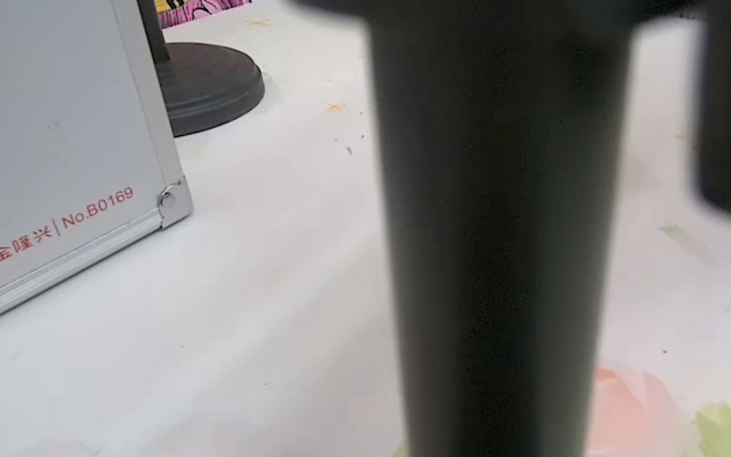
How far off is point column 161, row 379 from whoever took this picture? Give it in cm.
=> approx. 20.2 cm
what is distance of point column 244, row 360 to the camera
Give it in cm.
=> approx. 20.4 cm
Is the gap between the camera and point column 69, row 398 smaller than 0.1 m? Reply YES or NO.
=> NO
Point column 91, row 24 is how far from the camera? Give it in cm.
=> approx. 22.6 cm
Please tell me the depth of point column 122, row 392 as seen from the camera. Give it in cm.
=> approx. 19.9 cm
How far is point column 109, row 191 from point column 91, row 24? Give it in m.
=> approx. 0.056 m
